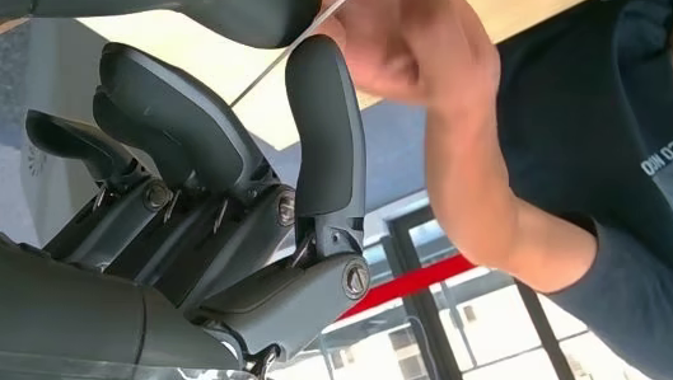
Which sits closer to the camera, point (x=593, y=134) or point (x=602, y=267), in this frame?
point (x=602, y=267)

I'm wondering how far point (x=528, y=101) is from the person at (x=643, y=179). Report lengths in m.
0.163 m

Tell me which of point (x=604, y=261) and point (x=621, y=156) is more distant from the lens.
point (x=621, y=156)

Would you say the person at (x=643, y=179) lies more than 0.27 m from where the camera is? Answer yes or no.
yes

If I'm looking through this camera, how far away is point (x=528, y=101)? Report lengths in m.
0.699 m

